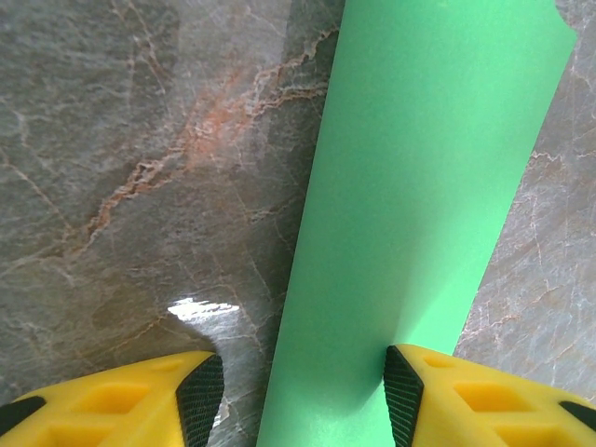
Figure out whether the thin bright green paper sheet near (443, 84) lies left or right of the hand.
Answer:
right
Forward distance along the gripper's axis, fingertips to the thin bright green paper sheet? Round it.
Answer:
1 cm
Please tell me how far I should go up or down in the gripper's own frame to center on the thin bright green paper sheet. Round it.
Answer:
up 7 cm
